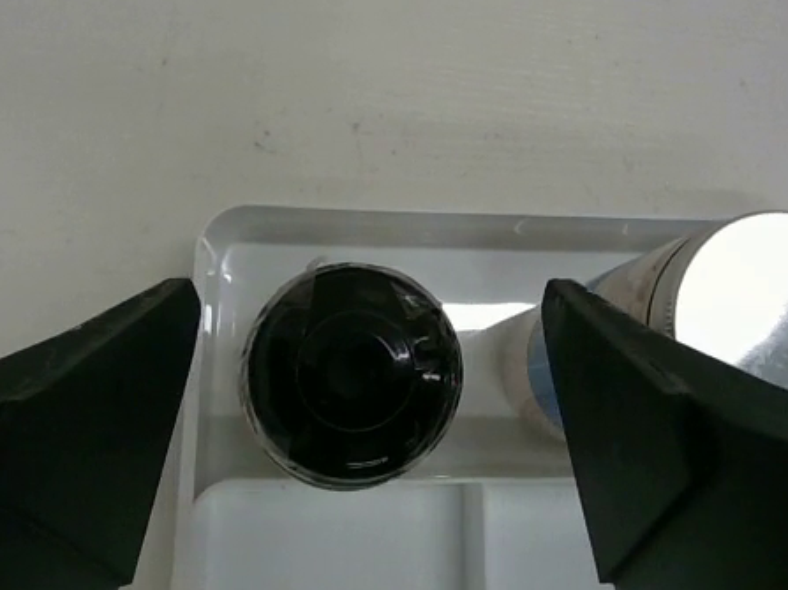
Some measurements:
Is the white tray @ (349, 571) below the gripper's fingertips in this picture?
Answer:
Yes.
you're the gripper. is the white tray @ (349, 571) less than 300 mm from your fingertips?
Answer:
Yes.
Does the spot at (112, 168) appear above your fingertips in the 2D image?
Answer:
Yes.
